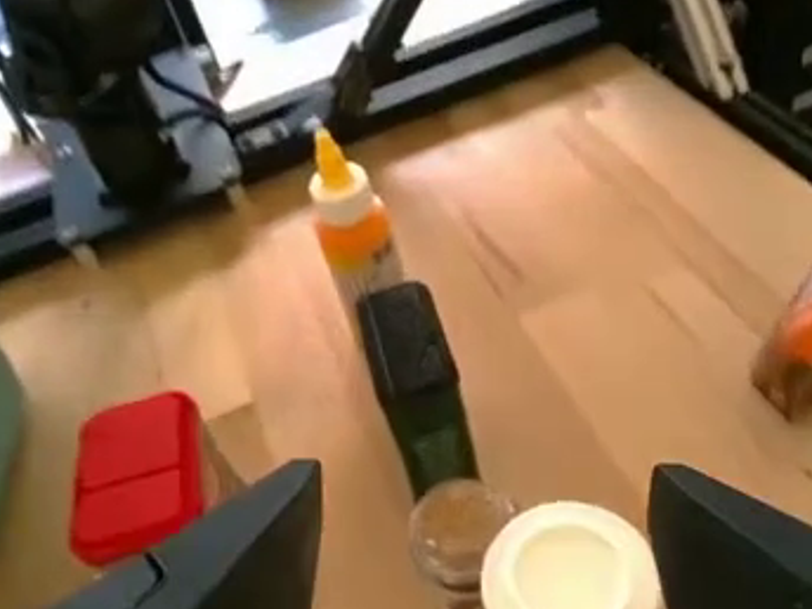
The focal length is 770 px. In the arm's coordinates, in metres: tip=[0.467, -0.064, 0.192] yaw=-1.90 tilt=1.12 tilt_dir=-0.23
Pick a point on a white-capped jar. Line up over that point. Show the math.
White-capped jar: pixel (570, 603)
Spot straight below the gripper: below the picture
Error right in the picture ≈ 0.012 m
Error up in the picture ≈ 0.024 m
Picture right, in the arm's axes = (cos(yaw), sin(yaw)) = (cos(-1.90), sin(-1.90)) = (-0.323, -0.946)
Picture up, in the arm's axes = (-sin(yaw), cos(yaw)) = (0.946, -0.323)
Move = error right × picture right + error up × picture up = 0.012 × (-0.323, -0.946) + 0.024 × (0.946, -0.323) = (0.019, -0.019) m
Goal = tip + move = (0.467, -0.064) + (0.019, -0.019) = (0.486, -0.083) m
Distance to move = √(0.019² + (-0.019)²) = 0.027 m
Lined up already (within 0.02 m)? 0.027 ≥ 0.02, so no
